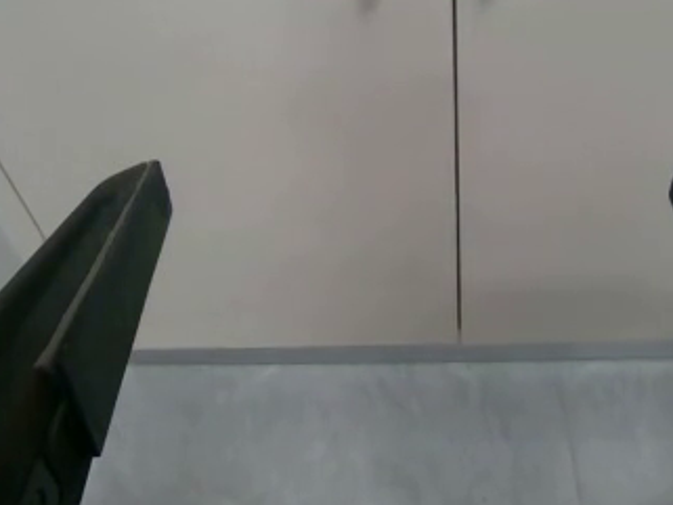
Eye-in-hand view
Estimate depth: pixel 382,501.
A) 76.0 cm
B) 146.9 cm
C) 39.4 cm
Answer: A) 76.0 cm
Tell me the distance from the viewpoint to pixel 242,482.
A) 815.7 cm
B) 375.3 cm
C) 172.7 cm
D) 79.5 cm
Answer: D) 79.5 cm
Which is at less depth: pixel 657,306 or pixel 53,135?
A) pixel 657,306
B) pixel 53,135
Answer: B) pixel 53,135
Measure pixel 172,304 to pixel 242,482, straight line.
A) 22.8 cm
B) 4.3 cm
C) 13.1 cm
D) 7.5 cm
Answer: A) 22.8 cm
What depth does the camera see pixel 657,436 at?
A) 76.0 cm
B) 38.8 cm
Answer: A) 76.0 cm
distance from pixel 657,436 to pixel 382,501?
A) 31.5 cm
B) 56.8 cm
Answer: A) 31.5 cm
